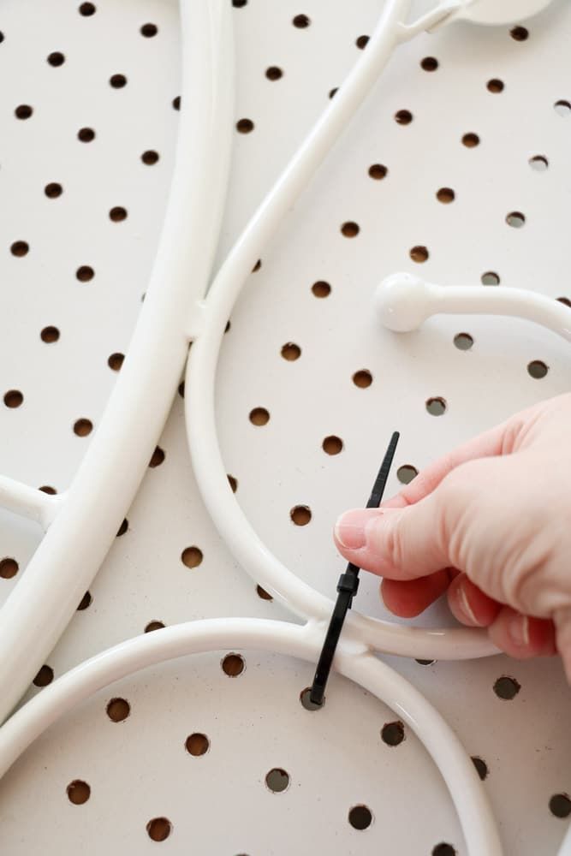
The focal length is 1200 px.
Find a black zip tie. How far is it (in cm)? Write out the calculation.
Pixel: (347, 588)
Endpoints: (314, 704), (396, 431)
Apparent size = √((396 - 314)² + (704 - 431)²) = 285 px
Physical size ≈ 8.8 cm
Distance from the camera = focal length · physical size / apparent size = 1200 · 8.8 / 285 = 37.1 cm
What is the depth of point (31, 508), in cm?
39.5
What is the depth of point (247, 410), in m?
0.420
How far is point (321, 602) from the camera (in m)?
0.380
